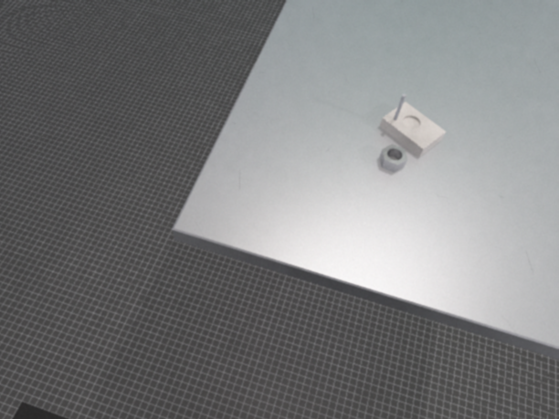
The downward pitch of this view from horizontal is 57°.
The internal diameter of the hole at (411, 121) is 26 millimetres.
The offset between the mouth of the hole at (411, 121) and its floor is 4 millimetres.
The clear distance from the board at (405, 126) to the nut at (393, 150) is 19 millimetres.
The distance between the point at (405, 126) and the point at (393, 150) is 46 millimetres.
